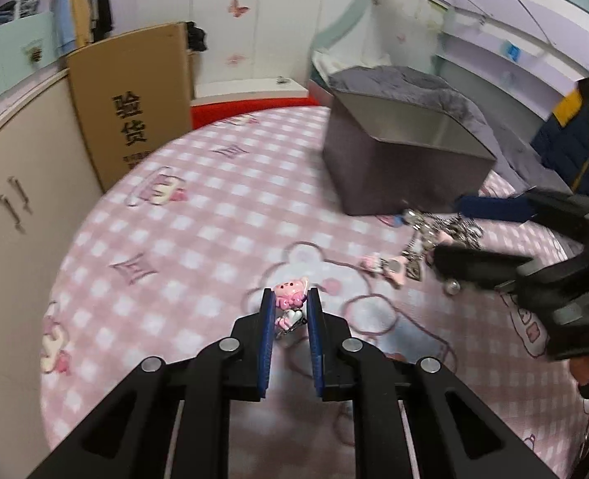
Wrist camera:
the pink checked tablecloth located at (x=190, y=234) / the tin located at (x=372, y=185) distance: 5.1 in
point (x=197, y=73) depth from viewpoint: 48.7 in
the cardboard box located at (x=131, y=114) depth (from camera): 28.1 in
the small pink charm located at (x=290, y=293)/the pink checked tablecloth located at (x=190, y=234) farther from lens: the pink checked tablecloth
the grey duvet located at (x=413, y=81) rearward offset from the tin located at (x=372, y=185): 41.8 in
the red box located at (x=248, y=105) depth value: 47.4 in
